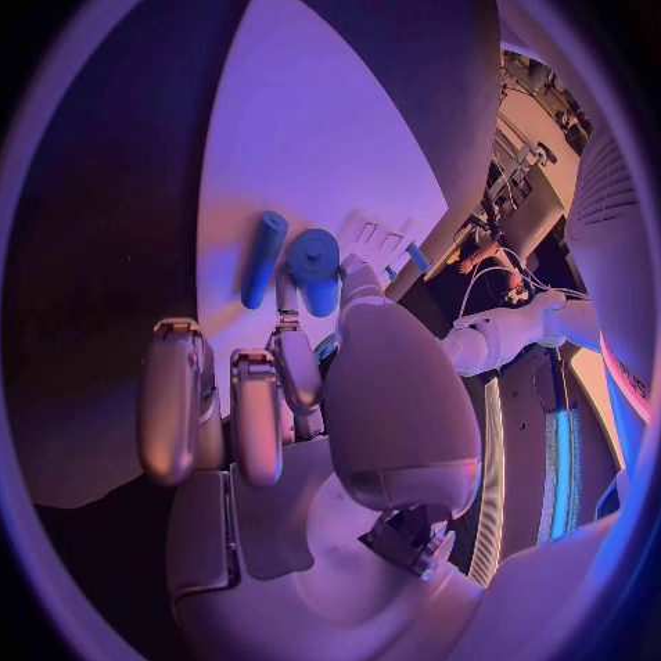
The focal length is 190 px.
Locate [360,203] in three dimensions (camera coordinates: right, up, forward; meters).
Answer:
(0.024, 0.079, 0.130)

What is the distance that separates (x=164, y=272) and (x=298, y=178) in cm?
7.9

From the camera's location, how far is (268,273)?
0.318 feet

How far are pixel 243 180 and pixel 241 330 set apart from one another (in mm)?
104

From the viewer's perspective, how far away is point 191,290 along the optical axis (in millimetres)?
89

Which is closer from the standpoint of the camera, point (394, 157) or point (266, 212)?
point (266, 212)

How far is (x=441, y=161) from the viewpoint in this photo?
0.155 m

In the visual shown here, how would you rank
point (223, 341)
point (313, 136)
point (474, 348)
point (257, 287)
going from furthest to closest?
point (474, 348) → point (223, 341) → point (257, 287) → point (313, 136)

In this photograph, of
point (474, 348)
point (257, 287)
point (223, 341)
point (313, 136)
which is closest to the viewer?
point (313, 136)

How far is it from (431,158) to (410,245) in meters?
0.127

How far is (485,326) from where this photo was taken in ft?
1.121

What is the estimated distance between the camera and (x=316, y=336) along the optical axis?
307 mm

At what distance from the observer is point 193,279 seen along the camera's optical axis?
0.279 feet

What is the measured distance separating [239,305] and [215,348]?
0.137ft

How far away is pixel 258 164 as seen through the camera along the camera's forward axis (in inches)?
2.53

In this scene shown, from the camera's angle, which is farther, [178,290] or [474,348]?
[474,348]

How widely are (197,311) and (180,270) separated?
27mm

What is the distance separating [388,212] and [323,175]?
3.91 inches

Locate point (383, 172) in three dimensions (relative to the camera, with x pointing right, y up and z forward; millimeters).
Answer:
(40, 95, 118)

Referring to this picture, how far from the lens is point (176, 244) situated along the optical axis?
0.065 m

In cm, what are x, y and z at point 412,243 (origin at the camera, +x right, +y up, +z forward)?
(12.6, 10.7, 26.0)

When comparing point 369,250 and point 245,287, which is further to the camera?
point 369,250

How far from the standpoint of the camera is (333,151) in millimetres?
82
